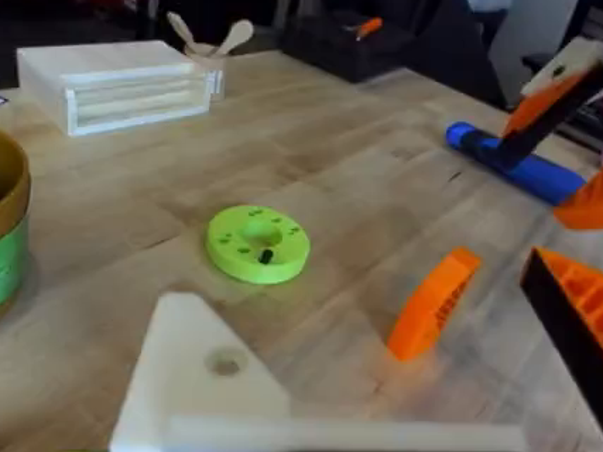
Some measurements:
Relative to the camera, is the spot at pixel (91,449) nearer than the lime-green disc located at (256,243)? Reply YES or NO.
YES
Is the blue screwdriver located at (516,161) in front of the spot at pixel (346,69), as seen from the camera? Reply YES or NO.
YES
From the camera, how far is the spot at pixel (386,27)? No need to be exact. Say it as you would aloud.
one hundred centimetres
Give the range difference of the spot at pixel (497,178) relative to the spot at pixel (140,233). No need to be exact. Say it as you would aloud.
twenty-seven centimetres
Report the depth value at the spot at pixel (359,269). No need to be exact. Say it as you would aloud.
forty-eight centimetres
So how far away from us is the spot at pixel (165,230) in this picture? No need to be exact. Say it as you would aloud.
forty-six centimetres
